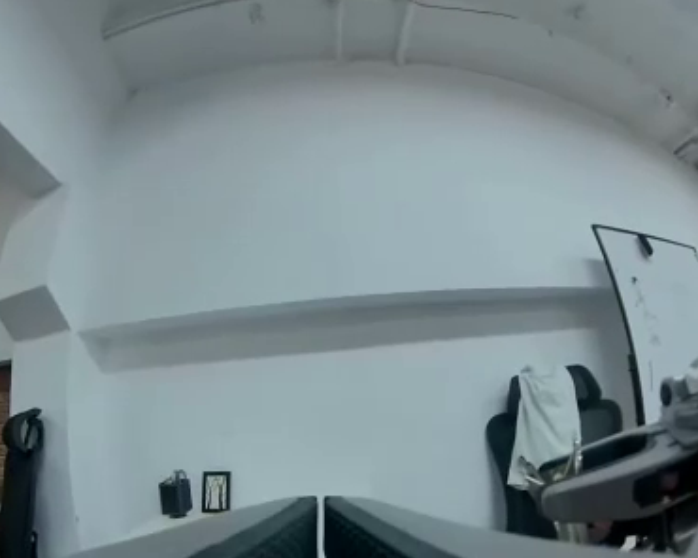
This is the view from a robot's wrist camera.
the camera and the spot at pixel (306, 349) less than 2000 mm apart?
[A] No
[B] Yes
[B]
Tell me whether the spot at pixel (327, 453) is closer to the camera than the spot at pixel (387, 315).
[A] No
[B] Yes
[B]
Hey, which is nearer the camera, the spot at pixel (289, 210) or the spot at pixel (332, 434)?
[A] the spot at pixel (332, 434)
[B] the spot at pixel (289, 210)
[A]
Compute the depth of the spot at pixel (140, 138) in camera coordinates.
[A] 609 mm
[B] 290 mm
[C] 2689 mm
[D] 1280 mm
[D]
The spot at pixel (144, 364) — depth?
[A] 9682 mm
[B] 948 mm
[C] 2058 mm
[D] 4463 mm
[B]
